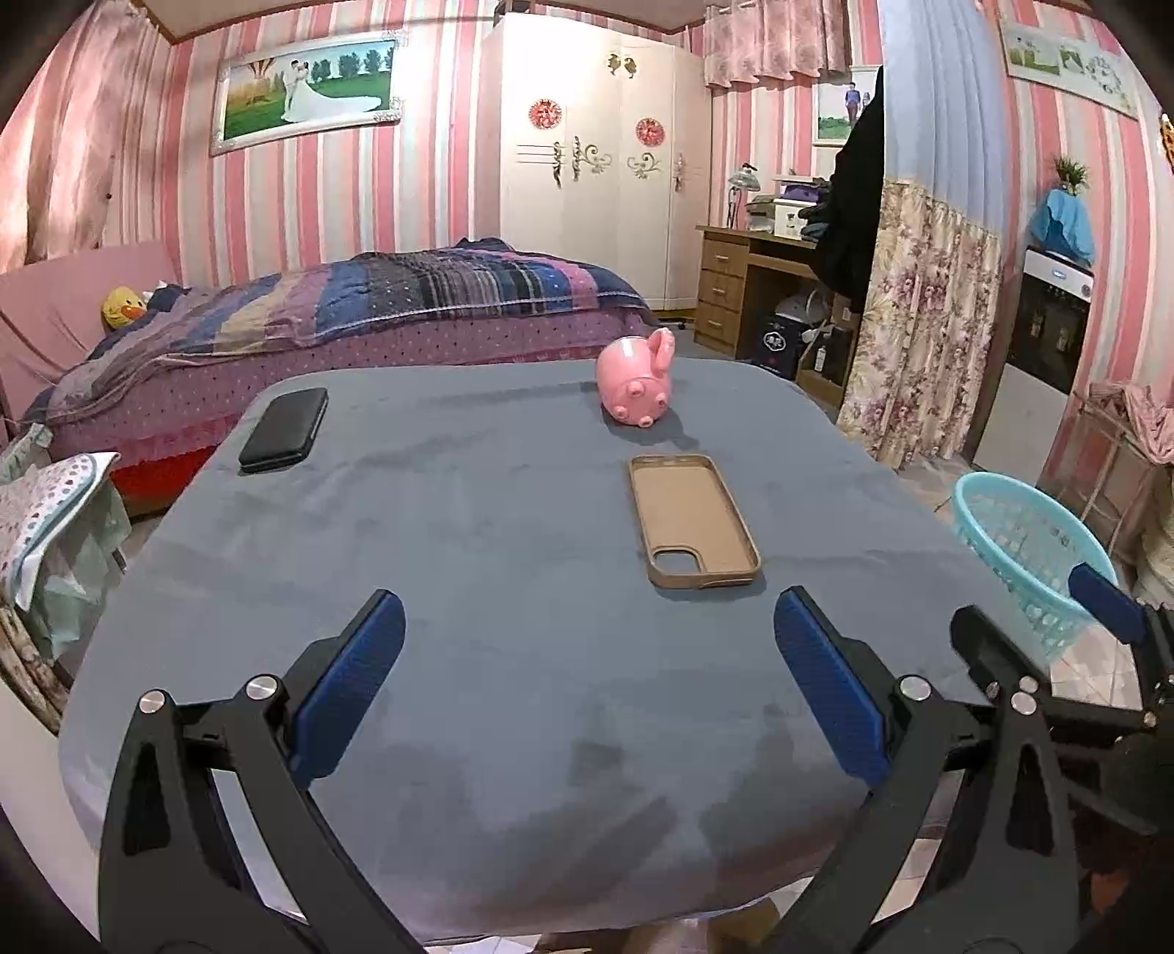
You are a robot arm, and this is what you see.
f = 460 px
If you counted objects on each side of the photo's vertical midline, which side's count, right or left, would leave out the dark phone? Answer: Right
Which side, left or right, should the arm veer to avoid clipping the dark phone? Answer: Right
